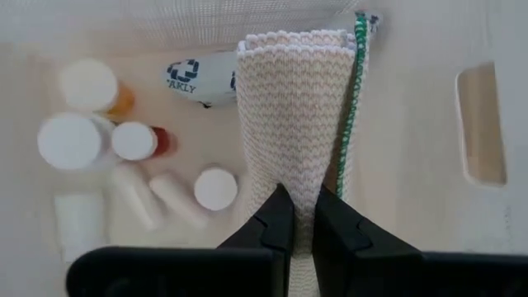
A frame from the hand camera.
<question>What would you say the width of the white roll at 169,190 is?</question>
<answer>Approximately 25 mm.</answer>
<question>Guess how far the white roll at 169,190 is from the lens.</question>
<answer>Approximately 303 mm.</answer>
<question>Whats the length of the white roll at 169,190</question>
<answer>Approximately 78 mm.</answer>
